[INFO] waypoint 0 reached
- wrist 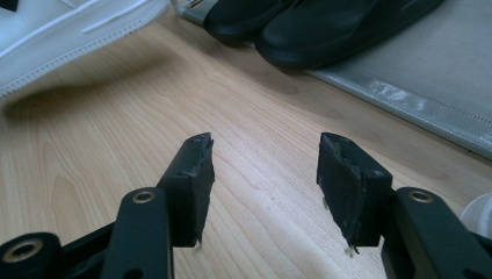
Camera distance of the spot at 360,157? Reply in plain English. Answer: About 3.2 inches from the camera.
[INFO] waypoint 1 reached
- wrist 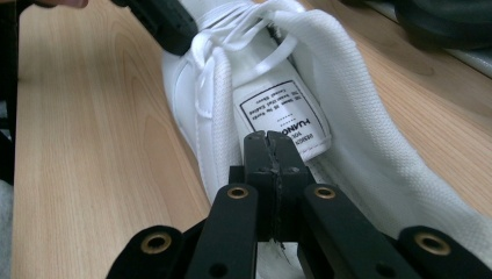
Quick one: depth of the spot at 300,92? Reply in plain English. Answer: Depth: 5.1 inches.
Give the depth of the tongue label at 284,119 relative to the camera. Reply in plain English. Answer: About 4.9 inches from the camera.
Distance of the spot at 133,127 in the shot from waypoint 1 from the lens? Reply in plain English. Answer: It's 8.9 inches away.
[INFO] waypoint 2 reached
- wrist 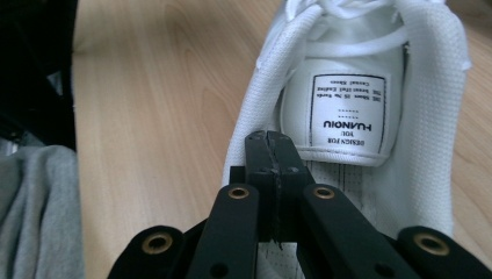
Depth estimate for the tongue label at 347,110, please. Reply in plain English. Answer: I'd say 4.3 inches.
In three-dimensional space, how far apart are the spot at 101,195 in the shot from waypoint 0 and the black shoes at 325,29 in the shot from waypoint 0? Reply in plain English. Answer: That's roughly 9.7 inches.
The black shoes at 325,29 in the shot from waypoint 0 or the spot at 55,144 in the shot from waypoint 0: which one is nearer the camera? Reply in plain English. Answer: The black shoes at 325,29 in the shot from waypoint 0.
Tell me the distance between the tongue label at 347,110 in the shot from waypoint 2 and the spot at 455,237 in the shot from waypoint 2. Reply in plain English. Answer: Roughly 3.9 inches in a straight line.
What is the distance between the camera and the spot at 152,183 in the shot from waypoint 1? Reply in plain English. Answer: Around 7.6 inches.
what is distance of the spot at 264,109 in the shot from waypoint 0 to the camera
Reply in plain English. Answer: 9.4 inches, roughly.
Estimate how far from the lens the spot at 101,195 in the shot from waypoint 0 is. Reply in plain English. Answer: Depth: 8.5 inches.
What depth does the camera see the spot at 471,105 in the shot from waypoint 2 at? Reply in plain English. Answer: 6.6 inches or so.
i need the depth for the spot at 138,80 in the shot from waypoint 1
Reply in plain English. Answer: Roughly 10.1 inches from the viewpoint.
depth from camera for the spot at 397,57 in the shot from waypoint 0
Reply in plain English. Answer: It's 9.3 inches away.
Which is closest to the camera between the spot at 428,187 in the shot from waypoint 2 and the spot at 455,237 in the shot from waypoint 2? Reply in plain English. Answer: The spot at 428,187 in the shot from waypoint 2 is closer.
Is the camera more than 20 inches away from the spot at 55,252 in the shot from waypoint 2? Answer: no
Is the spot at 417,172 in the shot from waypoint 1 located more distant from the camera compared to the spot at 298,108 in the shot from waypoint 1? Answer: no
